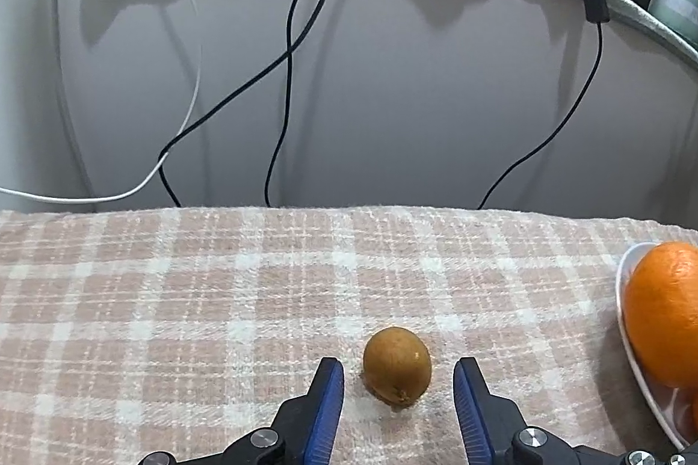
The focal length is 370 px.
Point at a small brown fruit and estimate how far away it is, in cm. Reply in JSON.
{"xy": [398, 374], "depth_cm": 13.2}
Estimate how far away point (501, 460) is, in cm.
7.1
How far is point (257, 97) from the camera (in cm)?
29.2
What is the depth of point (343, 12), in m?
0.25
